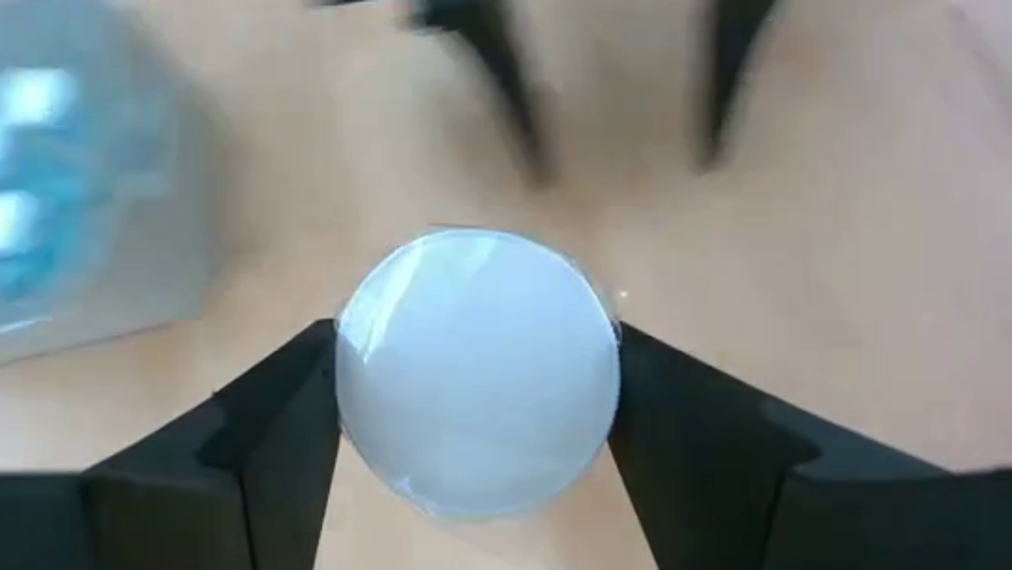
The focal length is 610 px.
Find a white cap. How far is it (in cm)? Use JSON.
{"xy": [476, 332], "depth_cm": 9.7}
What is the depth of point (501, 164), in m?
0.249
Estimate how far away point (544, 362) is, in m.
0.094
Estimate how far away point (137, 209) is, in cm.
21.6
